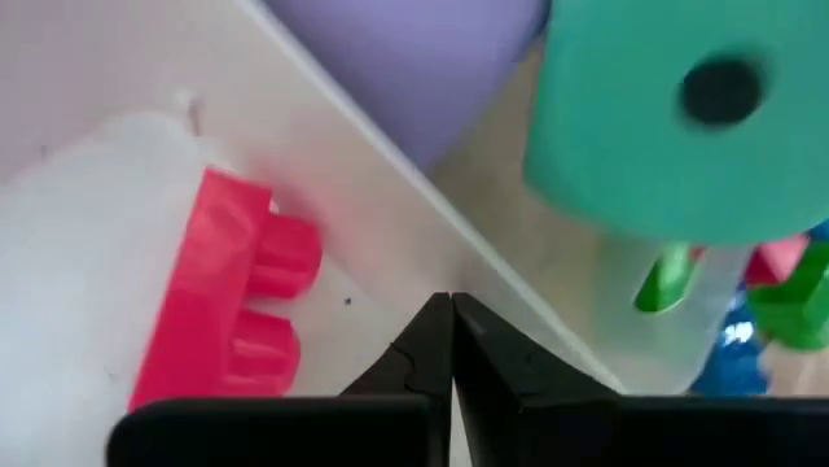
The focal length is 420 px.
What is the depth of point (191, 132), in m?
0.14
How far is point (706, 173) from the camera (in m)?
0.12
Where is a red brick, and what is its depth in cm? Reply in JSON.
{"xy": [223, 301], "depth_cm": 10.7}
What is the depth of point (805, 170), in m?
0.12
